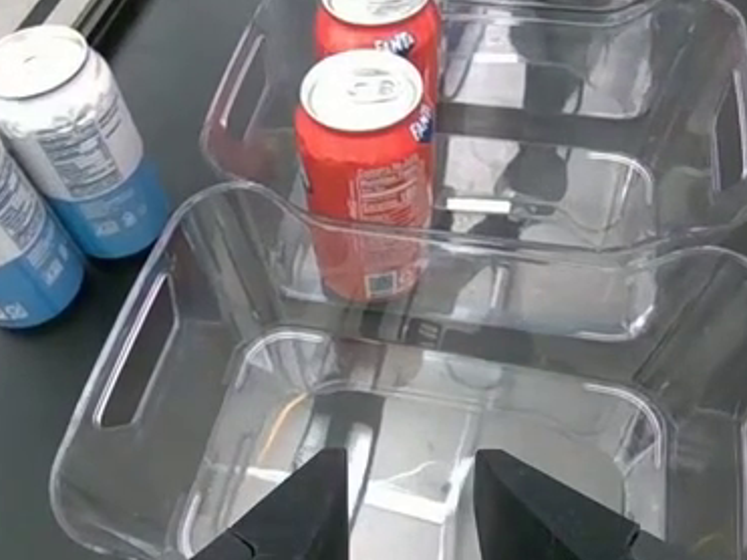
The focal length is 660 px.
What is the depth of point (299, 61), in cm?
39.4
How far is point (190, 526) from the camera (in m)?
0.33
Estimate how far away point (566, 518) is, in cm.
7.7
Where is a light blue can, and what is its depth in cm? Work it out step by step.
Pixel: (55, 103)
Endpoints: (30, 174), (126, 107)
Size in the image = √((126 − 30)² + (174 − 107)²) = 117 px
True size ≈ 6.0 cm
Depth = focal length × true size ÷ size in the image = 660 × 6.0 ÷ 117 = 33.8 cm
